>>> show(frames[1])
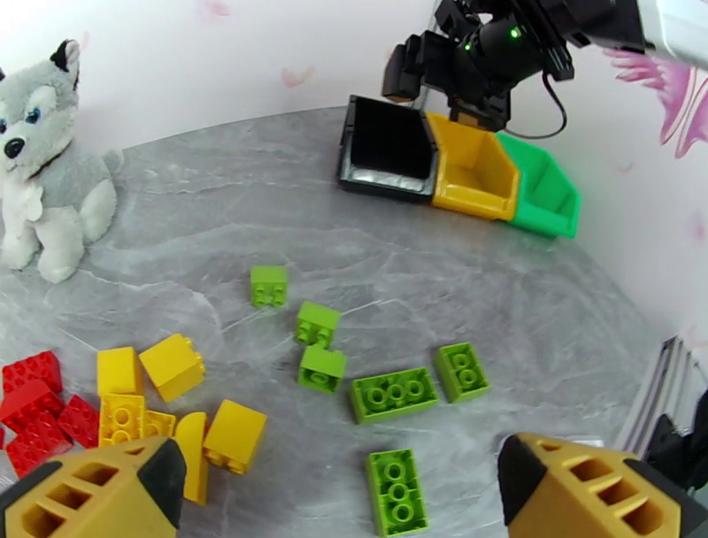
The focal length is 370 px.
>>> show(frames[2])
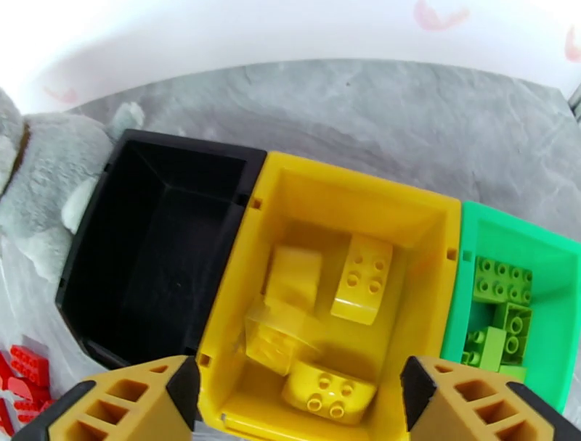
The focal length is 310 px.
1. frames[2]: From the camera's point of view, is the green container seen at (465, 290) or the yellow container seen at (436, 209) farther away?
the yellow container
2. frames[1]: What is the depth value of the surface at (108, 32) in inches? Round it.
13 in
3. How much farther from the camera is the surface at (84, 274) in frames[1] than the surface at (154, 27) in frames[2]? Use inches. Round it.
3 in
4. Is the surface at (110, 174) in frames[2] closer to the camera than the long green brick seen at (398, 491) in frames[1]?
yep
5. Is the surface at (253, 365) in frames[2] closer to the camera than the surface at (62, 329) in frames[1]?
yep
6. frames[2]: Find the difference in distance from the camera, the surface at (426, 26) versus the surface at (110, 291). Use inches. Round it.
2 in
